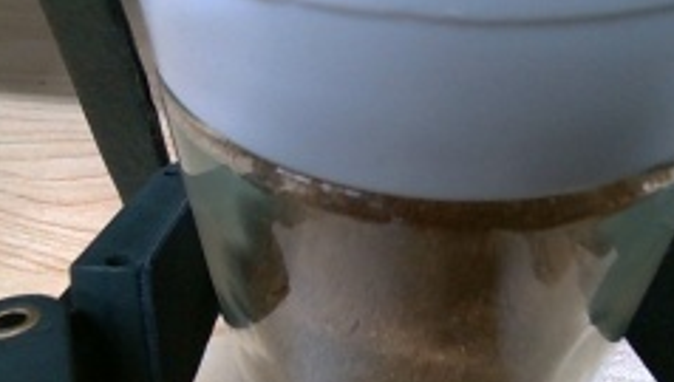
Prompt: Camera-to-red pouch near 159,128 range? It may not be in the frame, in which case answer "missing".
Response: missing

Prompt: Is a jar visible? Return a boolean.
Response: True

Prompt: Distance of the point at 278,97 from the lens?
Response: Approx. 2.0 inches

